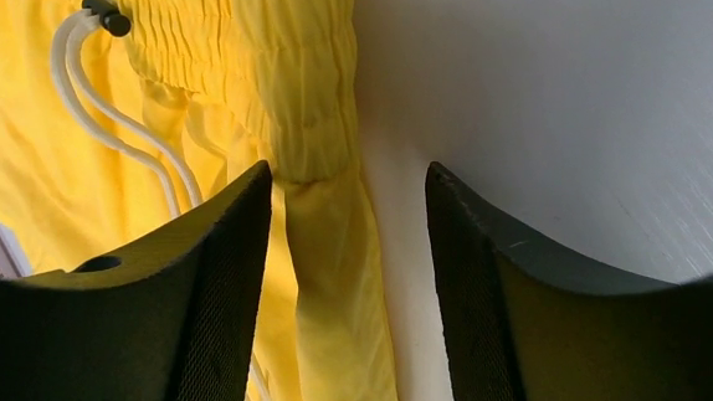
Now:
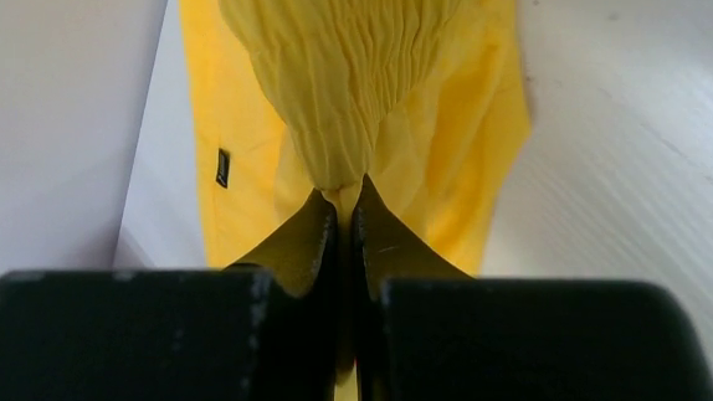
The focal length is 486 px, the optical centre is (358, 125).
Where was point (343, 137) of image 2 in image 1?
moved
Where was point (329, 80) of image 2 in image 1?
moved
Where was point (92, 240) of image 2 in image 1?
out of view
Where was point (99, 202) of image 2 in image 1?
out of view
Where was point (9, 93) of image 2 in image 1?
out of view
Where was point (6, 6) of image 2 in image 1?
out of view
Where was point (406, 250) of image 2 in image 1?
on the gripper
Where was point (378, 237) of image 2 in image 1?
on the gripper
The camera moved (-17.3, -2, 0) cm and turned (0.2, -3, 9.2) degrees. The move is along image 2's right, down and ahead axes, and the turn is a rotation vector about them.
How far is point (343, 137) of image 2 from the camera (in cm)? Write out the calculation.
In image 1: it moved, so can't triangulate
Depth by eye: about 14.5 cm
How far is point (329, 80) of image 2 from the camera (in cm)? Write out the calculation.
In image 1: it moved, so can't triangulate
Depth by eye: about 14.1 cm
